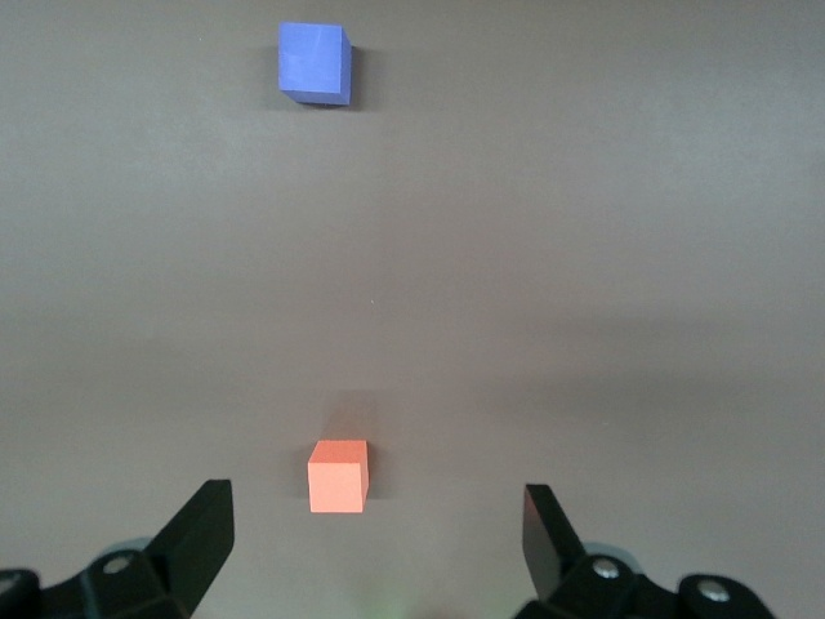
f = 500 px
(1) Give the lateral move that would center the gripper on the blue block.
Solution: Left: 8.2 cm
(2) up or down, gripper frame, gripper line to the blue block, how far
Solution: Up: 26.8 cm
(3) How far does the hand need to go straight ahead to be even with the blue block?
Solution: ~33.7 cm
